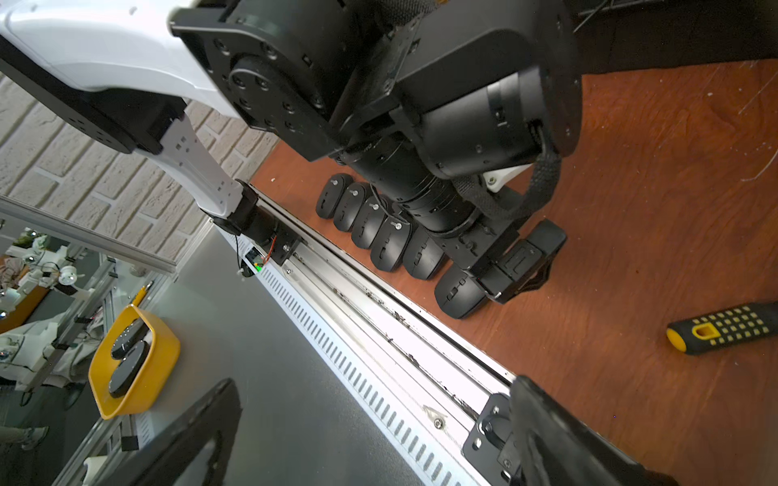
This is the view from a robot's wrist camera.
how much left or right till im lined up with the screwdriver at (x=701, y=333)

26.4 cm right.

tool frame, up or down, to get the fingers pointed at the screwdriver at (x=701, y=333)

Down.

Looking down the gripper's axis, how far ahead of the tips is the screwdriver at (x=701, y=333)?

About 10.8 cm.

